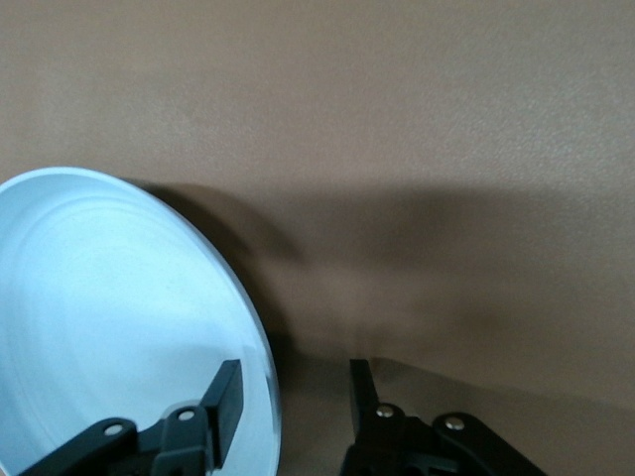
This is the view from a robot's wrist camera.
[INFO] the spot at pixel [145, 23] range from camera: 17.3 centimetres.
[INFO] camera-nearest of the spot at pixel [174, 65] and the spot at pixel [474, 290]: The spot at pixel [474, 290].
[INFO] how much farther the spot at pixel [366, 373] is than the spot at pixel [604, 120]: 2.6 centimetres.
